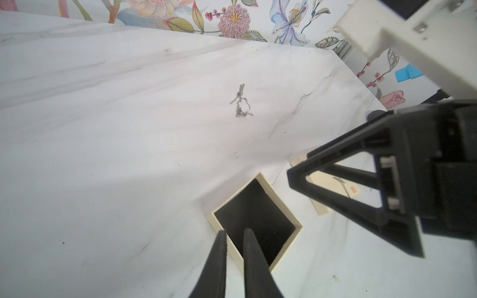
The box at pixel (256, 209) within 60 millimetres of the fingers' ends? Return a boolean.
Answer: false
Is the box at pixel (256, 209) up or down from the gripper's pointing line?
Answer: down
